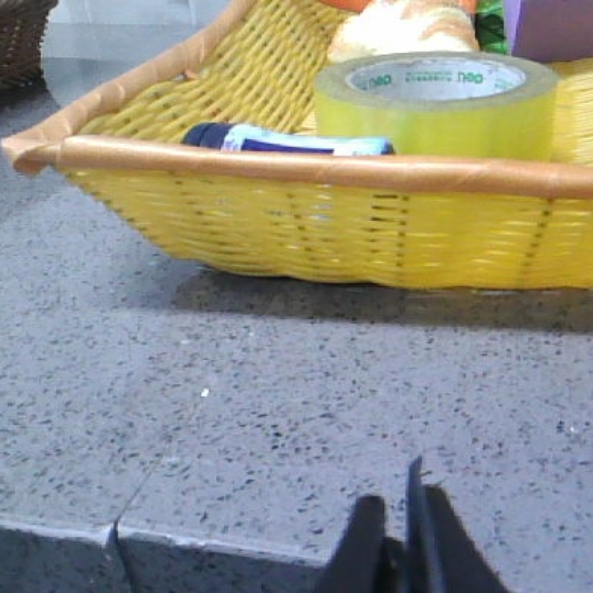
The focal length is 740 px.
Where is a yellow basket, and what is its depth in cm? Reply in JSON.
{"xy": [577, 220], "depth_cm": 24.2}
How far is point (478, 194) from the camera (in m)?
0.24
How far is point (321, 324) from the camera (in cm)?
27.6
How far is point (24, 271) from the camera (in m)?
0.32
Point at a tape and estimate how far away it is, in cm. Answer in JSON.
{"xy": [451, 105], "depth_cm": 30.1}
